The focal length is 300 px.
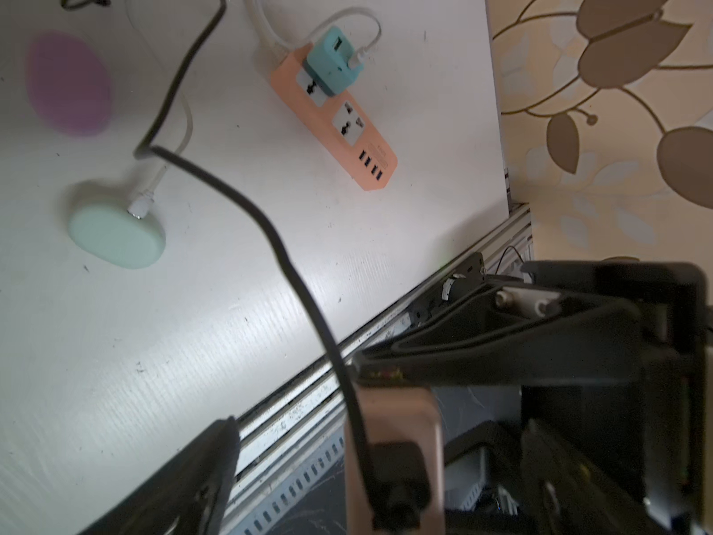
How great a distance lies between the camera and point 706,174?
0.413 meters

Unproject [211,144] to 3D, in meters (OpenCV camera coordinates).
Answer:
(-0.131, -0.106, 0.286)

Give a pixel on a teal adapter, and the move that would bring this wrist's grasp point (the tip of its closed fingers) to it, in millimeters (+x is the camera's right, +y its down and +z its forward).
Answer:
[330, 62], offset (-30, -222, 175)

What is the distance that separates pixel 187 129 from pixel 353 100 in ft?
0.538

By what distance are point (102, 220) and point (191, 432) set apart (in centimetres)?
19.7

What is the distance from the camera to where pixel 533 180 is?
2.017ft

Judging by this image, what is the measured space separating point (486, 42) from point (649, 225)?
41.9 cm

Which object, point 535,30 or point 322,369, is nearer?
point 322,369

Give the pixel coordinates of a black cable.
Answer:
(231,195)

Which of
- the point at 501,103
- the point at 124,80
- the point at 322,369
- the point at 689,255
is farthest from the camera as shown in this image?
the point at 501,103

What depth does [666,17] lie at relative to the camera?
38.9cm

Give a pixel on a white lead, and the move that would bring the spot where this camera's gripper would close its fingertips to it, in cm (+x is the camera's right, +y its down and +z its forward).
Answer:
(157, 175), offset (-17.4, -12.3, 17.2)

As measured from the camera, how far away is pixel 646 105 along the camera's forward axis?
43.7 centimetres

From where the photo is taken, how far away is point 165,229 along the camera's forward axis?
0.274 meters

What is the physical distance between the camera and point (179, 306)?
0.938 ft

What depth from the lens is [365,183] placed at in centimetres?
37.3

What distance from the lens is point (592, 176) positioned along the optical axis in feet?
1.740

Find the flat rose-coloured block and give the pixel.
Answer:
(410, 413)

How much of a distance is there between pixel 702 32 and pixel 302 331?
649 millimetres

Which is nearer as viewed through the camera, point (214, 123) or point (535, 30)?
point (214, 123)

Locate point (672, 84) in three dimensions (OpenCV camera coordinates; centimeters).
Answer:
(47.3, -25.6, 40.7)

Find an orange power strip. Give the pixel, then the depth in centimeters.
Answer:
[346,139], 33.1 centimeters

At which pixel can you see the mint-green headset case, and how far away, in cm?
(115, 236), 23.5 cm
